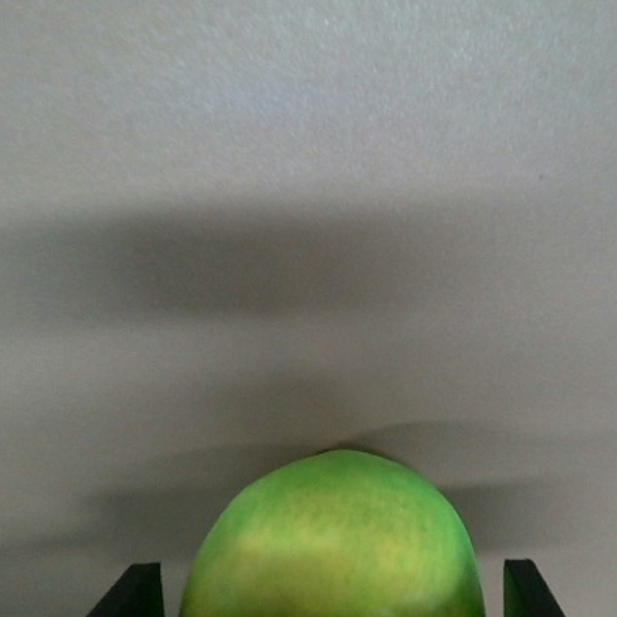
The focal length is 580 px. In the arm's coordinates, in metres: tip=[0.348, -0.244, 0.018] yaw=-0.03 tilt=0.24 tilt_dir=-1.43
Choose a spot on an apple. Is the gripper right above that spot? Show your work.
Apple: pixel (333, 602)
Going straight down, the gripper lands at: (333, 572)
Error right in the picture ≈ 0.001 m
Error up in the picture ≈ 0.018 m, ignoring height (the point only appears below the landing spot because of the viewpoint)
Picture right, in the arm's axes = (cos(yaw), sin(yaw)) = (cos(-0.03), sin(-0.03)) = (1.000, -0.030)
Picture up, in the arm's axes = (-sin(yaw), cos(yaw)) = (0.030, 1.000)
Move = error right × picture right + error up × picture up = 0.001 × (1.000, -0.030) + 0.018 × (0.030, 1.000) = (0.002, 0.018) m
Goal = tip + move = (0.348, -0.244) + (0.002, 0.018) = (0.350, -0.226) m
Length of the move = √(0.002² + 0.018²) = 0.018 m
Lined up (within 0.02 m)? 0.018 < 0.02, so yes
